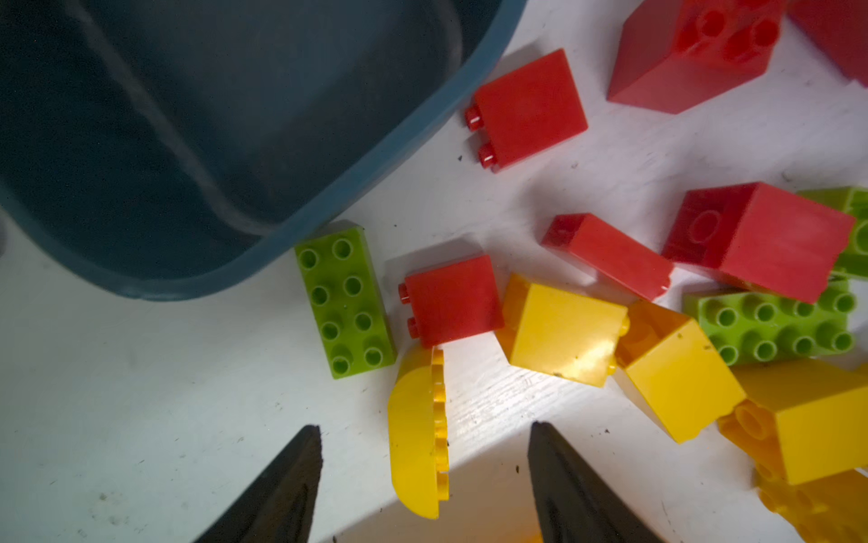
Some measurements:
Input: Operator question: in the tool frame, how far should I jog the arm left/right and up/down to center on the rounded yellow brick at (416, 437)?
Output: left: 0.5 centimeters, down: 2.4 centimeters
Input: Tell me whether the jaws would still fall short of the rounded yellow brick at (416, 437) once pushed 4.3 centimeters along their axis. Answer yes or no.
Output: no
